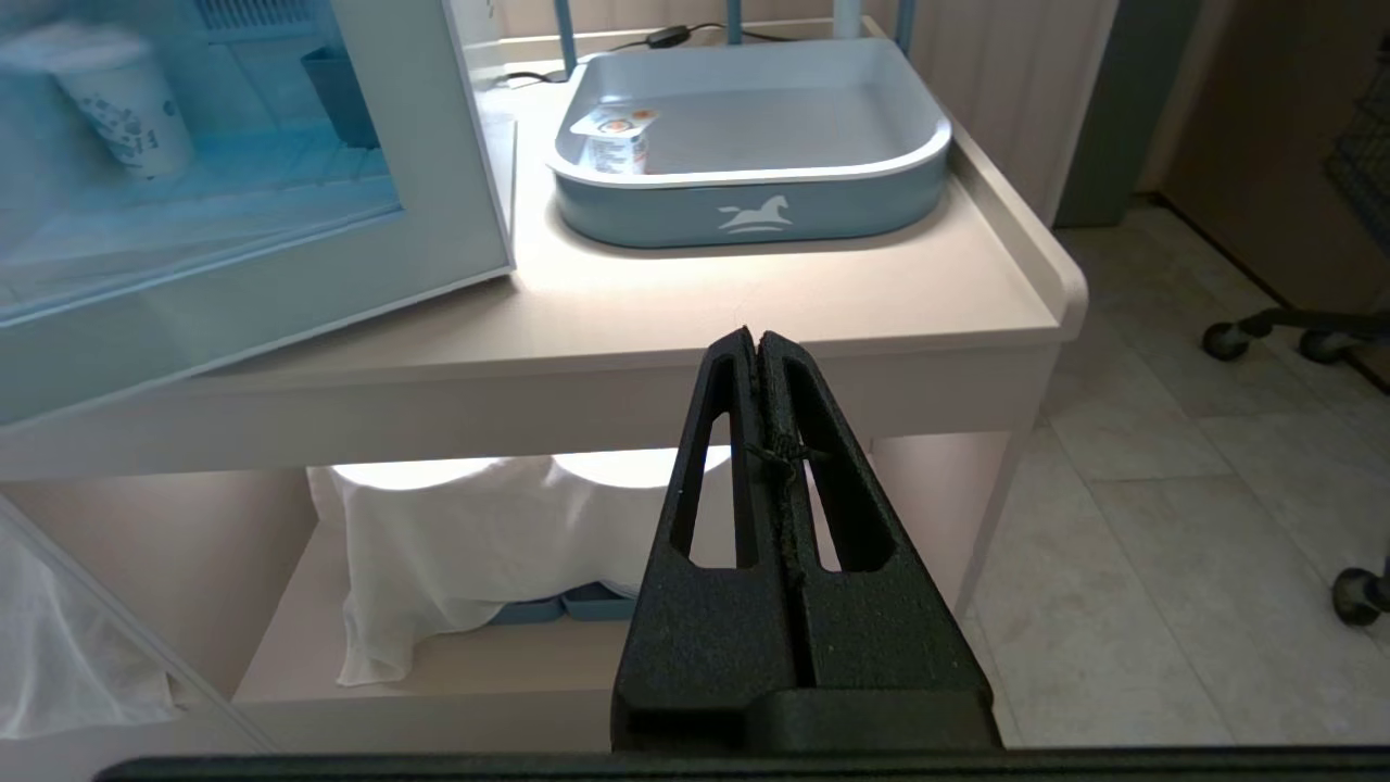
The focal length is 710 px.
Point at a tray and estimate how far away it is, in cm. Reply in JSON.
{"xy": [798, 134], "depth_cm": 72.0}
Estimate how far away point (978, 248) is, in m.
0.53
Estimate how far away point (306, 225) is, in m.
0.51
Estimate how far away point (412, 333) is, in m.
0.49
